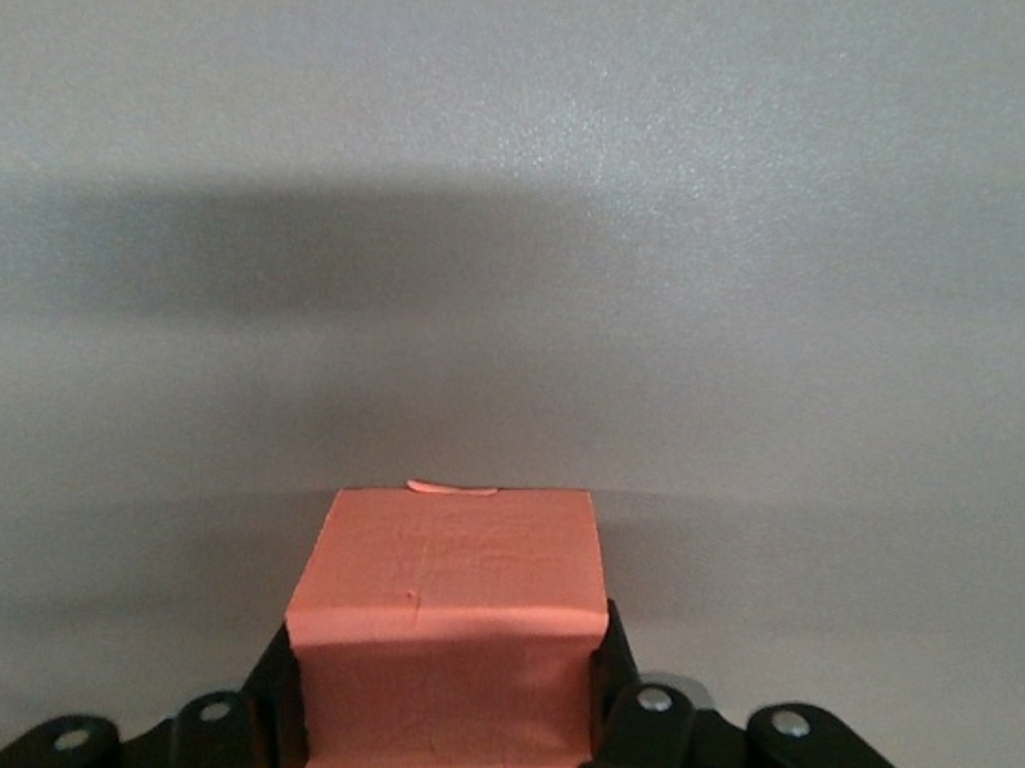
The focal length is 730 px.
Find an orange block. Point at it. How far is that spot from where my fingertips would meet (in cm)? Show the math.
Where the fingertips would meet: pixel (455, 640), depth ≈ 16.4 cm
Orange block: pixel (447, 617), depth ≈ 13.3 cm
Forward = object depth − fingertip depth = 13.3 − 16.4 = -3.1 cm
Right of the fingertips ≈ 0.0 cm
Down from the fingertips ≈ -1.5 cm
Total distance = √(forward² + right² + down²) = √((-3.1)² + 0.0² + (-1.5)²) = 3.4 cm
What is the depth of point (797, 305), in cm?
17.2
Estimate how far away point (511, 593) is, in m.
0.139
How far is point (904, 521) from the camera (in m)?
0.184
